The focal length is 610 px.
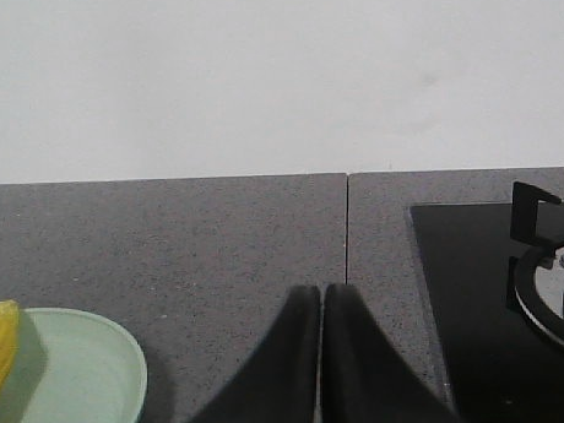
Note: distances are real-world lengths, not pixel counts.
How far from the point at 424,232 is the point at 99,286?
0.27m

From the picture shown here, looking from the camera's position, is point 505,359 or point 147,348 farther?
point 147,348

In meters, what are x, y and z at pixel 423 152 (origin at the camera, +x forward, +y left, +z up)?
(0.665, -0.159, 0.066)

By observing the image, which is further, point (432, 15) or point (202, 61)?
point (202, 61)

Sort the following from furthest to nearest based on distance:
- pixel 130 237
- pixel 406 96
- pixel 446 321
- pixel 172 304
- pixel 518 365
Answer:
pixel 406 96 → pixel 130 237 → pixel 172 304 → pixel 446 321 → pixel 518 365

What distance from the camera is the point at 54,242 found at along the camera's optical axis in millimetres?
589

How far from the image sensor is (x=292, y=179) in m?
0.67

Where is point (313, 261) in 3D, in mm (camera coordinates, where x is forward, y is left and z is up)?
(497, -26, -41)

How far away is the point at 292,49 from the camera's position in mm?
631

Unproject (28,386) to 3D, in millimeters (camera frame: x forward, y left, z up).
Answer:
(376, 148, -103)

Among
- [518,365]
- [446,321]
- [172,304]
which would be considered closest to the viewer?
[518,365]

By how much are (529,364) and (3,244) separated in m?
0.48

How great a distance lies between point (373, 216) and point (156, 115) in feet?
0.91

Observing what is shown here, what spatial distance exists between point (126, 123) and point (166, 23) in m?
0.12

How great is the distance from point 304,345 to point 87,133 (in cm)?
65.9

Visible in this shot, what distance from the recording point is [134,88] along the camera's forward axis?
0.67 meters

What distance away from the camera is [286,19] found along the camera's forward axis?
2.026 feet

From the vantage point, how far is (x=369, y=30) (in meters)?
0.61

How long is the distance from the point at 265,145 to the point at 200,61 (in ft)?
0.38

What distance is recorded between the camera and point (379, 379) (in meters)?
0.08

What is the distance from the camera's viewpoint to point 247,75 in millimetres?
650

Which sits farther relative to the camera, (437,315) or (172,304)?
(172,304)

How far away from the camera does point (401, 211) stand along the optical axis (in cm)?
57.2
